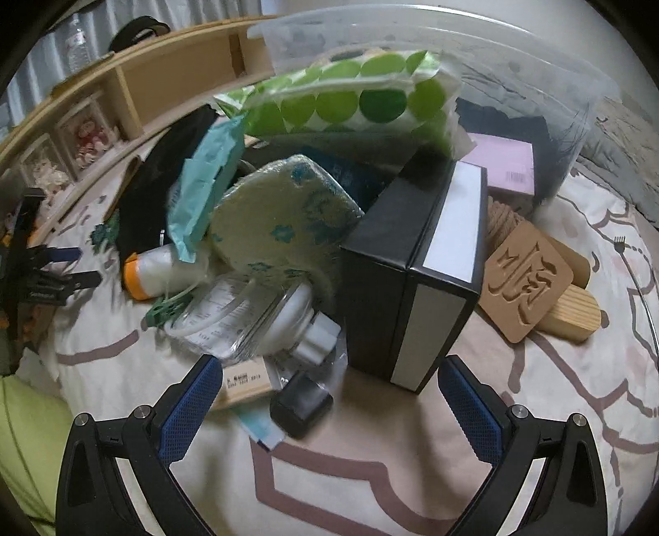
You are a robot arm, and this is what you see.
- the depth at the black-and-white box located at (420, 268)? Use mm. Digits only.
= 73
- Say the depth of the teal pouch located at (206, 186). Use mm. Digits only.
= 138
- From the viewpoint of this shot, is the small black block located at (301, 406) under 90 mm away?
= Nope.
